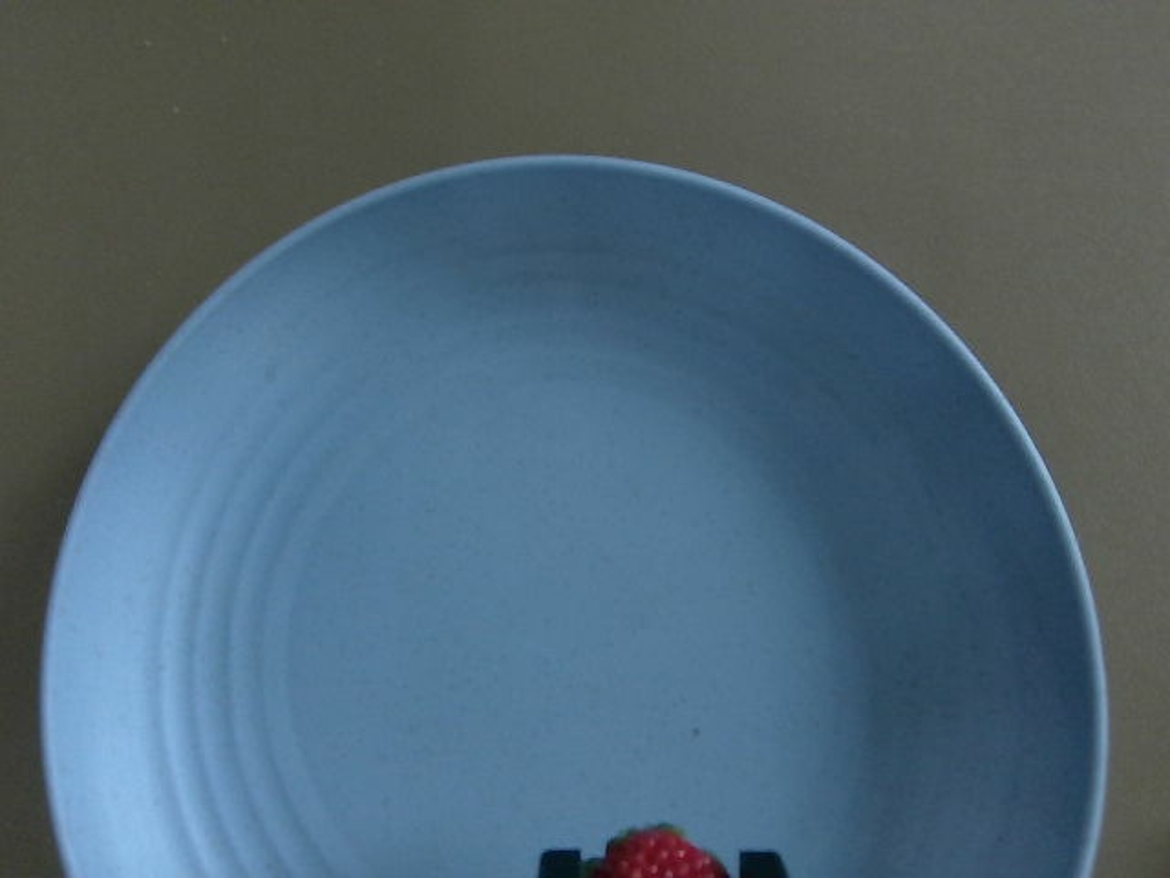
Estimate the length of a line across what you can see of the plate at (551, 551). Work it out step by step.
True span ≈ 21.1 cm
Edges: (72, 516), (1066, 516)
Span in pixels = 1066 - 72 = 994 px
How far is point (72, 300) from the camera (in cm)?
23.6
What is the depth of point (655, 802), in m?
0.19
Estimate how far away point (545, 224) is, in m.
0.20
